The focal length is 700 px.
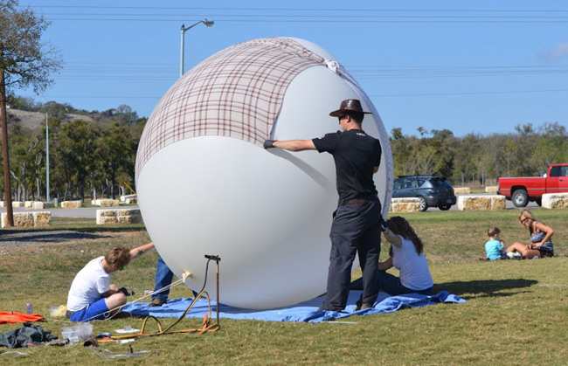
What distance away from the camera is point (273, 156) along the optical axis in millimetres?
6887

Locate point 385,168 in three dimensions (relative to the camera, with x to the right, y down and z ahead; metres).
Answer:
(1.15, -0.17, 7.94)

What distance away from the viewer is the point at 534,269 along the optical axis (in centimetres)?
1170

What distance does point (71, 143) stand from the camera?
68.9m

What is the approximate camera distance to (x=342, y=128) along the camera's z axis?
7164 mm

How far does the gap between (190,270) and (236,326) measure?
0.85m

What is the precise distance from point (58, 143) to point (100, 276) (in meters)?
64.7

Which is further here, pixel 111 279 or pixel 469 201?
pixel 469 201

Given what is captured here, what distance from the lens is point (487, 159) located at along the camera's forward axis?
77938mm

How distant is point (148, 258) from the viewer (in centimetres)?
1606

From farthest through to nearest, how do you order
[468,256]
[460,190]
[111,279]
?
[460,190] > [468,256] > [111,279]

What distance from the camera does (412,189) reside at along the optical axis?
31.8m

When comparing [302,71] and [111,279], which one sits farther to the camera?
[111,279]

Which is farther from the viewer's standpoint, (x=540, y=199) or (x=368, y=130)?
(x=540, y=199)

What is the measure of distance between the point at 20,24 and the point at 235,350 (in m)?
20.8

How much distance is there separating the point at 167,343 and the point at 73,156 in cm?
6639

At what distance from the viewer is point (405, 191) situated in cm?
3222

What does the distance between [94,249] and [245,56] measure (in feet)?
36.1

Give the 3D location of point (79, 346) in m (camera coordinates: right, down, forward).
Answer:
(-1.80, 1.44, 6.23)

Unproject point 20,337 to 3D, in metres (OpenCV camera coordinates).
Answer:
(-2.37, 1.39, 6.34)

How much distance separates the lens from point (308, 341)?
6.12 metres

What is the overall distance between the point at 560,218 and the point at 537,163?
55105 millimetres

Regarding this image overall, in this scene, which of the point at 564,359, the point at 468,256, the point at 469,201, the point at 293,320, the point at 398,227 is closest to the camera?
the point at 564,359
